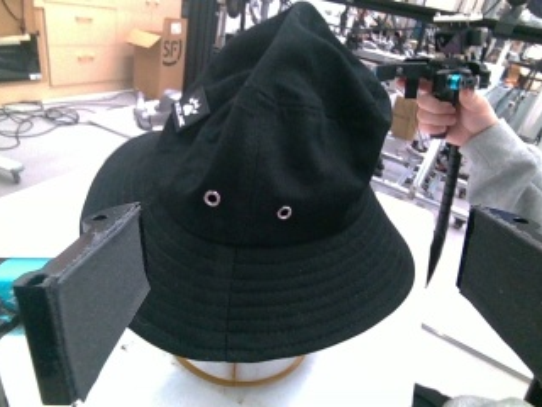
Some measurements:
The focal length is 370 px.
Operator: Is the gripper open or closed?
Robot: The gripper is open.
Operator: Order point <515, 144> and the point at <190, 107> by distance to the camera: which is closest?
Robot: The point at <190, 107>.
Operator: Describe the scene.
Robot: A black bucket hat with two metal eyelets rests on a stand on a white surface, between two dark gripper jaws. Behind it is a cluttered room with a cardboard box, wooden drawers, cables on the floor and racks of equipment. On the right, a hand in a grey sleeve holds a black device.
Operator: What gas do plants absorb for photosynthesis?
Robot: Plants absorb carbon dioxide.
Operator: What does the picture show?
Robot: A black bucket hat on a stand, seen between the jaws of a gripper in a cluttered workspace.
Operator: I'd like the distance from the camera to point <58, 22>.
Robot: Roughly 247.6 centimetres.
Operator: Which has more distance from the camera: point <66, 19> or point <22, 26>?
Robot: Point <66, 19>.
